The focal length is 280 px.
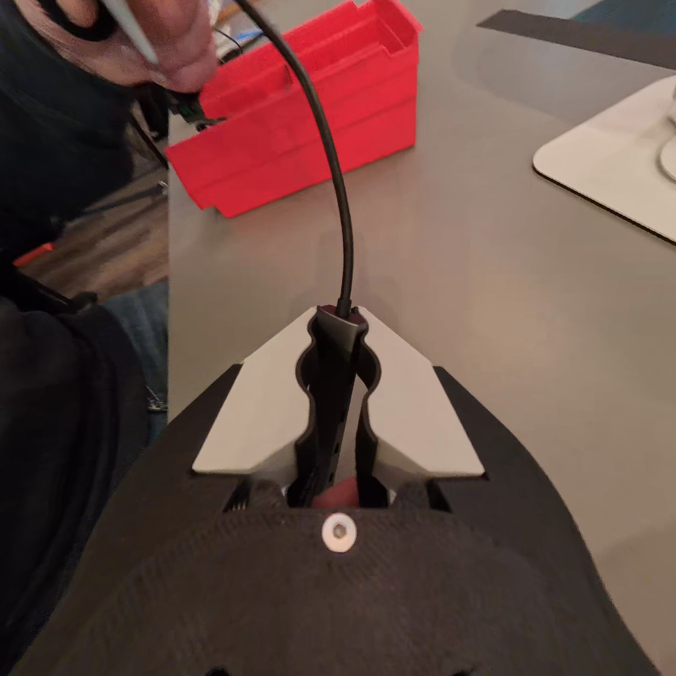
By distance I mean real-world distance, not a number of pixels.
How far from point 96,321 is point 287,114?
0.336m

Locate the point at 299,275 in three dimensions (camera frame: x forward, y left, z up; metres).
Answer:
(0.300, 0.041, 0.067)

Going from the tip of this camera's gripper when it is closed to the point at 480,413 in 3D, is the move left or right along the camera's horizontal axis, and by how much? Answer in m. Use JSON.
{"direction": "right", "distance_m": 0.039}

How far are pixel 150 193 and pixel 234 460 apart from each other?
296.8 cm

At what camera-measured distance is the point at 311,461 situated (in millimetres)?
76

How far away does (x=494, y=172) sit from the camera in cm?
28.4

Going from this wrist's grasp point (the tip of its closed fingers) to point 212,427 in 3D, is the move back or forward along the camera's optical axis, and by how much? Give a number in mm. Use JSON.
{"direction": "back", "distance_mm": 80}

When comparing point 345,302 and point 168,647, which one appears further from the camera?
point 345,302

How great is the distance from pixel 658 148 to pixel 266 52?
468 mm

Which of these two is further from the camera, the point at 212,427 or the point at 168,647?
the point at 212,427

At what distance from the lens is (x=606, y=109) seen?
277mm

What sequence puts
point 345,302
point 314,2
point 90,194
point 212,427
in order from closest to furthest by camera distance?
point 212,427 < point 345,302 < point 90,194 < point 314,2

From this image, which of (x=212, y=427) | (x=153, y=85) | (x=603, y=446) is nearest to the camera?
(x=212, y=427)

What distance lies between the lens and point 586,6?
377 millimetres

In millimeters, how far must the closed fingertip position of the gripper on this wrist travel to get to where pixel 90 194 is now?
340

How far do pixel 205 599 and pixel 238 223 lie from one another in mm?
413

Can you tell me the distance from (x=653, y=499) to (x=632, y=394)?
0.054 m

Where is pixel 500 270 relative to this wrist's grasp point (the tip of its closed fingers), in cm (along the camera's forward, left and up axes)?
(7.6, -13.1, 3.9)

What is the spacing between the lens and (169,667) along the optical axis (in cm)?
3.6

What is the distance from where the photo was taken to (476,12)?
18.72 inches

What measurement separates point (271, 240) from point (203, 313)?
0.385 feet

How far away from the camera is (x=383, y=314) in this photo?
24.3 cm

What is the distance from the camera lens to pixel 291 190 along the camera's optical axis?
37.3 cm

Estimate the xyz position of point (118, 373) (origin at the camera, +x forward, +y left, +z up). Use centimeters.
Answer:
(31.3, 24.3, -3.9)

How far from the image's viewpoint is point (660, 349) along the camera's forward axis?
169mm

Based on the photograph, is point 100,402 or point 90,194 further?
point 90,194

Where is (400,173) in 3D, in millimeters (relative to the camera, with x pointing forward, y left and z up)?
(330, -72, 191)
